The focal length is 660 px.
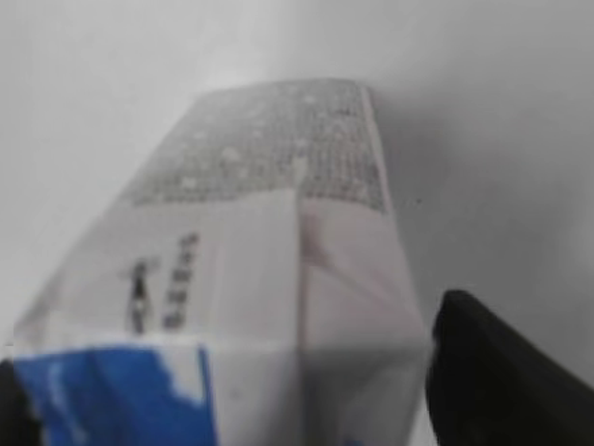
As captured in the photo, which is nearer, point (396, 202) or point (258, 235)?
point (258, 235)

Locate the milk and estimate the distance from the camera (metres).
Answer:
[286,319], 0.057 metres

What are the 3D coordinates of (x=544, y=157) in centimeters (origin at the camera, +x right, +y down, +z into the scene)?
(5.6, -1.5, 15.4)

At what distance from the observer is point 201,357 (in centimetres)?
5.6

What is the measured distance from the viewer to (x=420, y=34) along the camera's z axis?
0.472ft

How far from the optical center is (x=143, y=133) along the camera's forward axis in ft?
0.501

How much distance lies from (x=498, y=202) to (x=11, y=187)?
11.6 cm

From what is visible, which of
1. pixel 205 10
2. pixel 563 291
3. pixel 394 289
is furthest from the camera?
pixel 563 291

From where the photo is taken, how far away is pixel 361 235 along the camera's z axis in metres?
0.070

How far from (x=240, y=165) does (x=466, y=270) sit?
0.309 feet

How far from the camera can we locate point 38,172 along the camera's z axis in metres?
0.157

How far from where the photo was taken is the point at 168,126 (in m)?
0.152

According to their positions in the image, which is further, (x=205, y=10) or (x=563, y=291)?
(x=563, y=291)

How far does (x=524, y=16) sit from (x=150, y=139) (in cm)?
8.7

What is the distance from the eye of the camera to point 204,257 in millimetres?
65

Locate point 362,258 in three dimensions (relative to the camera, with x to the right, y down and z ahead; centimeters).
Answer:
(0.6, 0.4, 6.6)

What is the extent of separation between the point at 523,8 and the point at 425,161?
0.038 m

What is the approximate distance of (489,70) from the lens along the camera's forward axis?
0.147m
